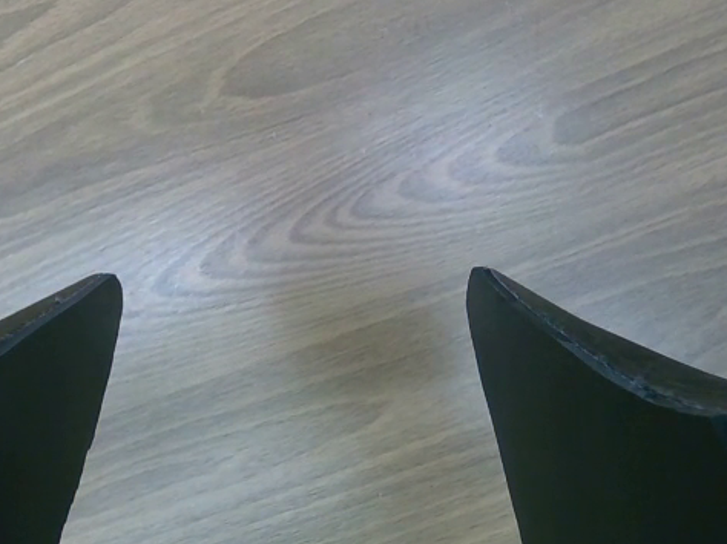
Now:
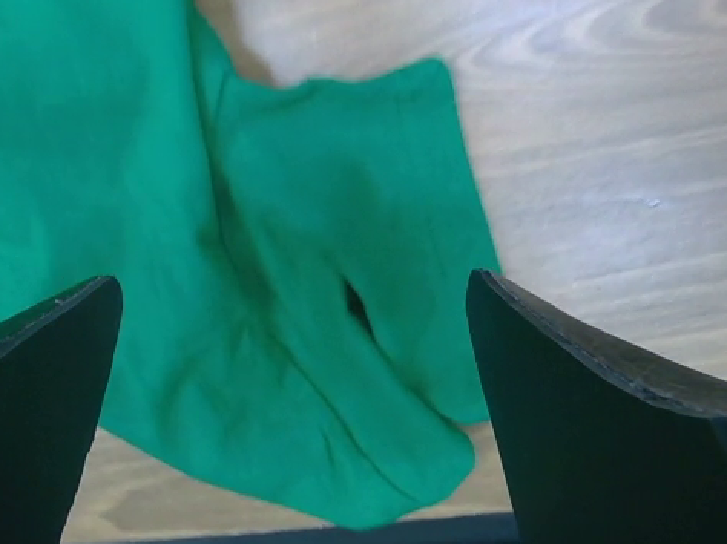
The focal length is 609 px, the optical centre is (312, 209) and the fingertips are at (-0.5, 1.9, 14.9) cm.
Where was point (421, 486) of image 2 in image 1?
out of view
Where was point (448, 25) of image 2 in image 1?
[326, 183]
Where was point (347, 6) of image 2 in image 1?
[230, 179]
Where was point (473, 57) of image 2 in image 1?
[351, 209]
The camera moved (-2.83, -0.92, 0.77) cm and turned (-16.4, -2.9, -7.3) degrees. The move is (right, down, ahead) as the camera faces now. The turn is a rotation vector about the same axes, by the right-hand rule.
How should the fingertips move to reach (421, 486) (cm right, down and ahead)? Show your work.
In image 1: out of view, so can't triangulate
Depth ≈ 24.3 cm
Right of the camera ≈ 4.4 cm
Down from the camera ≈ 11.2 cm
Offset = (right, down, depth) − fingertips = (4.4, 11.2, 24.3) − (-0.5, 1.9, 14.9) = (4.9, 9.3, 9.4) cm
If I closed now, would that point be between the fingertips? no
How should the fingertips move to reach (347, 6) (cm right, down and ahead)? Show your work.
In image 1: (230, 179)
Lens distortion: small
Corrected for the turn = (230, 179) rotated by (16.4, 2.9, 7.3) degrees = (274, -11)
Shift in x = 274 − 347 = -73 px
Pixels from centre = 274 − 312 = -38 px
Depth = (focal length × move right − pixels from centre × move ahead) / shift = (609 × (-2.83) − (-38) × 0.77) / (-73) = (-1723.47 − (-29.26)) / (-73) = -1694.21 / (-73) = 23.2 cm
Right of the camera = (x − centre x) × depth / focal length = (347 − 312) × 23.2 / 609 = 1.3 cm
Down from the camera = (y − centre y) × depth / focal length = (6 − 209) × 23.2 / 609 = -7.7 cm
Offset = (right, down, depth) − fingertips = (1.3, -7.7, 23.2) − (-0.5, 1.9, 14.9) = (1.8, -9.6, 8.3) cm
If I closed now, would that point be between the fingertips? no
